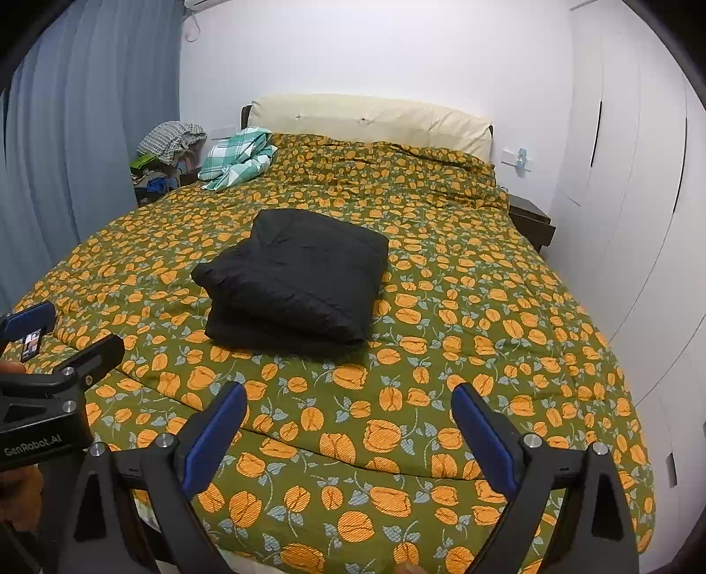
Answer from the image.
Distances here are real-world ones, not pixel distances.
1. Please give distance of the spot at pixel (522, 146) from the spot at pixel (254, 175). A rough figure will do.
Straight-line distance, the spot at pixel (522, 146) to the spot at pixel (254, 175): 6 feet.
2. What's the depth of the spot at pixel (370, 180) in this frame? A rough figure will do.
The spot at pixel (370, 180) has a depth from the camera of 4 feet.
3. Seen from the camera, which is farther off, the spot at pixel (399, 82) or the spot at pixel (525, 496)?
Of the two, the spot at pixel (399, 82) and the spot at pixel (525, 496), the farther is the spot at pixel (399, 82).
